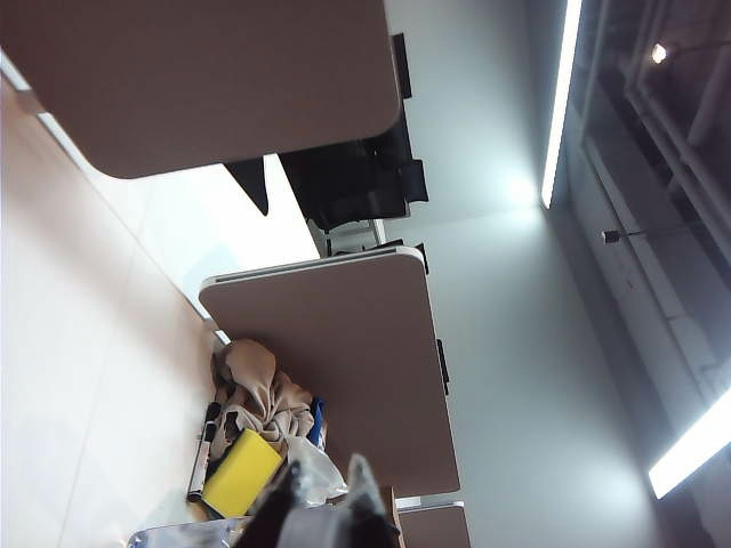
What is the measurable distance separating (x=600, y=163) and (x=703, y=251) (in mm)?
1272

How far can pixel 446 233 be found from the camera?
20.694 ft

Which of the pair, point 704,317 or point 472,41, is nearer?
point 704,317

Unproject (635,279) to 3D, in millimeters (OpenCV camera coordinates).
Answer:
(2406, 33, 4815)

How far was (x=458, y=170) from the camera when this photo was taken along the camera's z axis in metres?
6.011

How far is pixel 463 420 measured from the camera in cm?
499.6

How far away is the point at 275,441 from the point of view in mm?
758

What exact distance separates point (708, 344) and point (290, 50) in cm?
433.2

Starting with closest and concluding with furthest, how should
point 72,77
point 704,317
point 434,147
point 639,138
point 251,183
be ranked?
point 72,77
point 251,183
point 704,317
point 639,138
point 434,147

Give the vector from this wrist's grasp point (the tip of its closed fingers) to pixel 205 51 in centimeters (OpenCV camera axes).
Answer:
(-13.5, -22.8, 34.8)

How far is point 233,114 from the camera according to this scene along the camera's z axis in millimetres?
494

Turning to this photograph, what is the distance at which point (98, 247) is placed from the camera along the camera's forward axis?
22.03 inches

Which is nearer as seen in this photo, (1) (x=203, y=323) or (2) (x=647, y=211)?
(1) (x=203, y=323)

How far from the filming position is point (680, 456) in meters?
3.776

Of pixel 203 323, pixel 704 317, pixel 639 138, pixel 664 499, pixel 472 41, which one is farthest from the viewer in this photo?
pixel 472 41

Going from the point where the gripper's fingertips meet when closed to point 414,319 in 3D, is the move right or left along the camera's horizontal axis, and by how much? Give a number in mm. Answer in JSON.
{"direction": "right", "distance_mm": 70}

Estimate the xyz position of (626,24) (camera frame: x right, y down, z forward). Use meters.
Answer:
(2.220, -2.221, 4.601)

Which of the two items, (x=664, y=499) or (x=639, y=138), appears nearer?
(x=664, y=499)

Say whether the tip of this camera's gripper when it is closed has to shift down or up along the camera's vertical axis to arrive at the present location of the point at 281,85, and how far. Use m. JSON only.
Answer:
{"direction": "up", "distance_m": 0.211}

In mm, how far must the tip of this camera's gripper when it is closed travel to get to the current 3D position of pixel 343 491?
730

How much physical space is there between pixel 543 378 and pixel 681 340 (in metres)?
1.400

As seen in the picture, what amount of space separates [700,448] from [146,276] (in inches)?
153.54

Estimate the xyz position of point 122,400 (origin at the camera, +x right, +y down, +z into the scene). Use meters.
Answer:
(-0.270, 0.133, 0.558)

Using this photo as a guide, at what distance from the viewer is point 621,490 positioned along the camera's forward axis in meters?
4.520

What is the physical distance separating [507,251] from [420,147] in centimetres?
155.8

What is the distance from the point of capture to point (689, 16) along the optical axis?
12.956 ft

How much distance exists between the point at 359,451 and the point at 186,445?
2.037 feet
